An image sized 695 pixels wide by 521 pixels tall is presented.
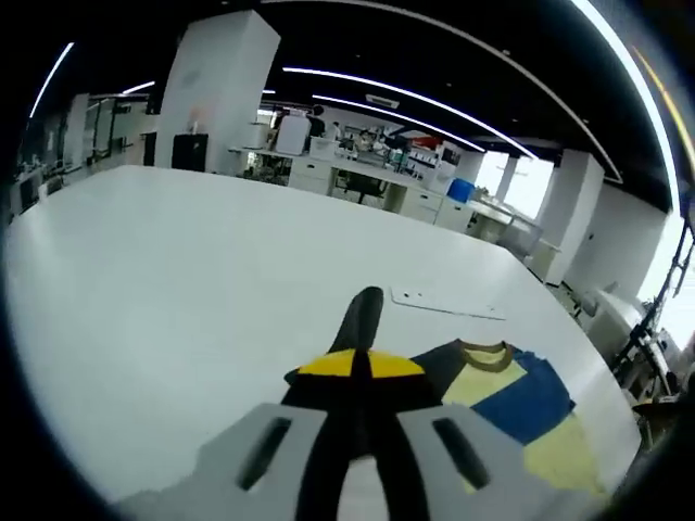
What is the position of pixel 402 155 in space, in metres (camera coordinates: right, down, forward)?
(1.146, -2.590, 5.442)

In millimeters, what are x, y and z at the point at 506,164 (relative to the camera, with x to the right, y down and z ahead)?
(4193, -2589, 5098)

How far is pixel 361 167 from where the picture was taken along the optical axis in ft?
7.914

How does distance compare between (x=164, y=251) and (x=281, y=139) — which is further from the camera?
(x=281, y=139)

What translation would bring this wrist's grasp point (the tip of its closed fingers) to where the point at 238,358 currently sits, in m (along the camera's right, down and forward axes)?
(-0.139, 0.071, 0.101)

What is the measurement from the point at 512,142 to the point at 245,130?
18.853ft

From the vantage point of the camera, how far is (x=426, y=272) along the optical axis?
1.810ft

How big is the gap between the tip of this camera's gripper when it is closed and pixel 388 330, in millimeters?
233

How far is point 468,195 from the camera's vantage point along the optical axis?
7.802 feet

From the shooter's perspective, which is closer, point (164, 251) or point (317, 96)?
point (164, 251)

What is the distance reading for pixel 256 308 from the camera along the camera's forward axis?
308 mm

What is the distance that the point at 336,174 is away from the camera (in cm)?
248.0

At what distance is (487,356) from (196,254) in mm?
569

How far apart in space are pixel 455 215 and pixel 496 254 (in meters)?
1.512

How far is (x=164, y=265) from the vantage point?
30.8 cm

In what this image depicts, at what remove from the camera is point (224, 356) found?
22.0cm

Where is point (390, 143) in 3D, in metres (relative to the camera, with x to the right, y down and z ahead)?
(0.852, -2.946, 5.466)

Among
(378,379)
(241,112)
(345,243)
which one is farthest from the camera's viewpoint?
(241,112)

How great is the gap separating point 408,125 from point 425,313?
6947mm

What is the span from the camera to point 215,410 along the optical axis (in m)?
0.158

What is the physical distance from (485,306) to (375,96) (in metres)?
6.217

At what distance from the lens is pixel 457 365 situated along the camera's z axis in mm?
295

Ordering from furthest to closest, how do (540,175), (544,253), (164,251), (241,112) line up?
(540,175) > (544,253) > (241,112) > (164,251)

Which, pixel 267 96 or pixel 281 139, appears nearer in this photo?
pixel 281 139

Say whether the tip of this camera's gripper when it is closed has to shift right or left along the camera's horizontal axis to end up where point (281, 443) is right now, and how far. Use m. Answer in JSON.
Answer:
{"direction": "left", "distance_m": 0.018}

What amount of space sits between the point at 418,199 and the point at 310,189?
3.584 ft

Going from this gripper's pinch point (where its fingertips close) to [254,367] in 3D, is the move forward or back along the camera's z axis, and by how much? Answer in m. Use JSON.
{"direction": "forward", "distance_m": 0.099}
